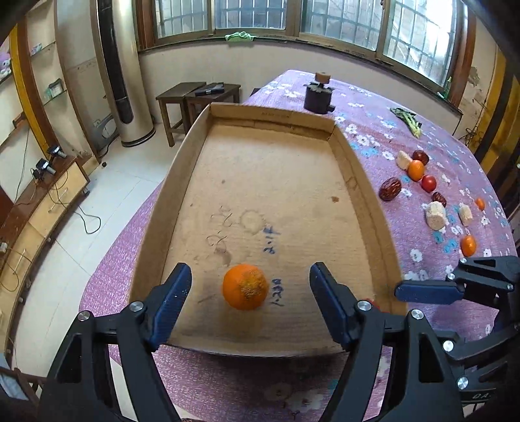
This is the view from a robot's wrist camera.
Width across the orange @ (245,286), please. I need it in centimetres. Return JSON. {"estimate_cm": 3.2}
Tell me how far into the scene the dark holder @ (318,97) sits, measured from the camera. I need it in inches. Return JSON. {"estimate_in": 13.8}
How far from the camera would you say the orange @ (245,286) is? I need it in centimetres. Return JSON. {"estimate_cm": 12.5}
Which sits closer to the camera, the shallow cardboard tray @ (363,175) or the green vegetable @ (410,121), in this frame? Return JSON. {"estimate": "shallow cardboard tray"}
